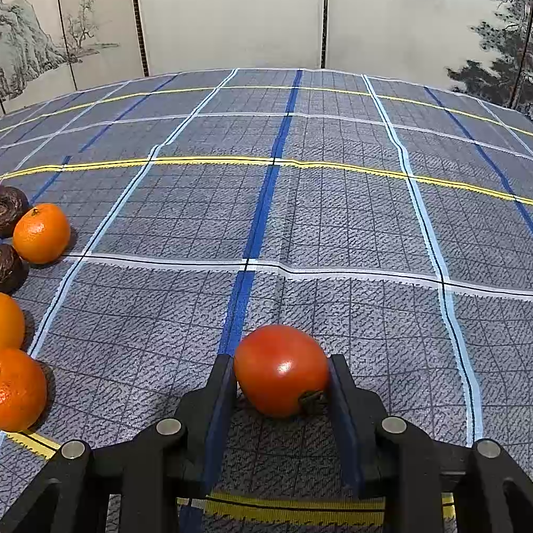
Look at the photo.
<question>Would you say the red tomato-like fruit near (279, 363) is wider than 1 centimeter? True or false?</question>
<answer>True.</answer>
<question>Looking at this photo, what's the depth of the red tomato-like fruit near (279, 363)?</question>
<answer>Approximately 10.0 centimeters.</answer>
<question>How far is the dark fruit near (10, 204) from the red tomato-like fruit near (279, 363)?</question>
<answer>Approximately 23.9 centimeters.</answer>
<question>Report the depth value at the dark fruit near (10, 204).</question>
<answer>Approximately 18.1 centimeters.</answer>
